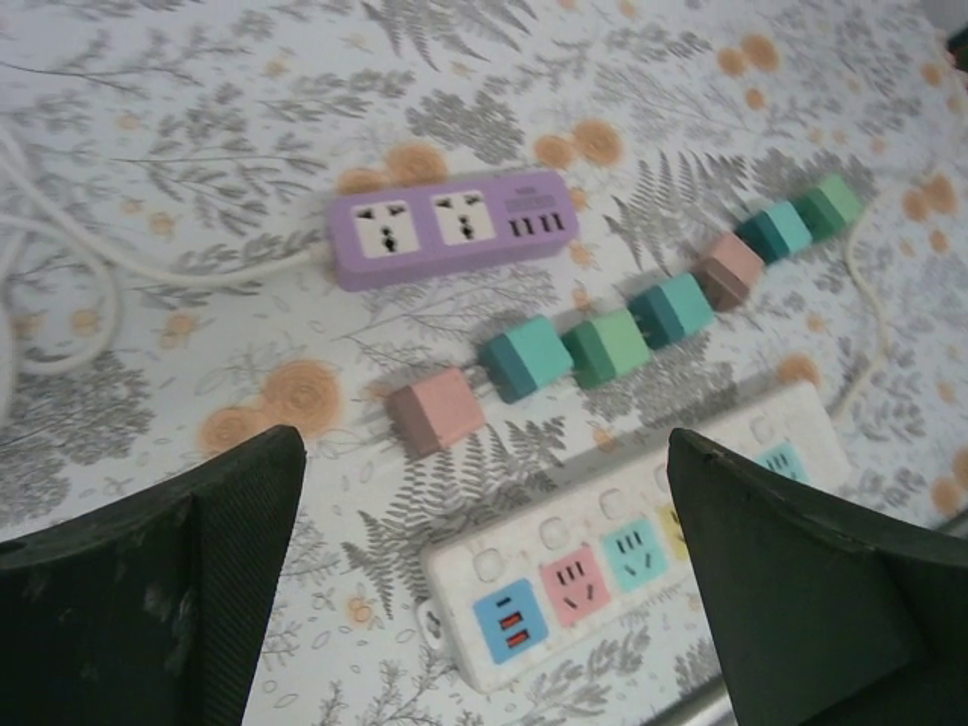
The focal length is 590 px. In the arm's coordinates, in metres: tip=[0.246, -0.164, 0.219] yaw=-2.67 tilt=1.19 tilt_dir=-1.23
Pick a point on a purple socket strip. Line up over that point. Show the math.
Purple socket strip: pixel (454, 227)
Going straight down, the gripper lands at: (377, 500)
Error right in the picture ≈ 0.034 m
Error up in the picture ≈ 0.161 m
Picture right, in the arm's axes = (cos(yaw), sin(yaw)) = (cos(-2.67), sin(-2.67)) = (-0.891, -0.454)
Picture up, in the arm's axes = (-sin(yaw), cos(yaw)) = (0.454, -0.891)
Move = error right * picture right + error up * picture up = 0.034 * (-0.891, -0.454) + 0.161 * (0.454, -0.891) = (0.043, -0.159) m
New position = tip + move = (0.246, -0.164) + (0.043, -0.159) = (0.289, -0.323) m
Distance to move = sqrt(0.043^2 + (-0.159)^2) = 0.165 m
Already lined up (within 0.02 m)? 0.165 >= 0.02, so no
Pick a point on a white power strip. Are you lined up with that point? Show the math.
White power strip: pixel (637, 560)
Going straight down, the gripper lands at: (377, 500)
Error right in the picture ≈ 0.150 m
Error up in the picture ≈ -0.033 m
Picture right, in the arm's axes = (cos(yaw), sin(yaw)) = (cos(-2.67), sin(-2.67)) = (-0.891, -0.454)
Picture up, in the arm's axes = (-sin(yaw), cos(yaw)) = (0.454, -0.891)
Move = error right * picture right + error up * picture up = 0.150 * (-0.891, -0.454) + (-0.033) * (0.454, -0.891) = (-0.149, -0.039) m
New position = tip + move = (0.246, -0.164) + (-0.149, -0.039) = (0.097, -0.203) m
Distance to move = sqrt((-0.149)^2 + (-0.039)^2) = 0.154 m
Lined up (within 0.02 m)? 0.154 >= 0.02, so no
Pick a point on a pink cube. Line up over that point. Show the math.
Pink cube: pixel (434, 412)
Going straight down, the gripper lands at: (377, 500)
Error right in the picture ≈ 0.026 m
Error up in the picture ≈ 0.047 m
Picture right, in the arm's axes = (cos(yaw), sin(yaw)) = (cos(-2.67), sin(-2.67)) = (-0.891, -0.454)
Picture up, in the arm's axes = (-sin(yaw), cos(yaw)) = (0.454, -0.891)
Move = error right * picture right + error up * picture up = 0.026 * (-0.891, -0.454) + 0.047 * (0.454, -0.891) = (-0.002, -0.054) m
New position = tip + move = (0.246, -0.164) + (-0.002, -0.054) = (0.244, -0.218) m
Distance to move = sqrt((-0.002)^2 + (-0.054)^2) = 0.054 m
Already lined up (within 0.02 m)? 0.054 >= 0.02, so no
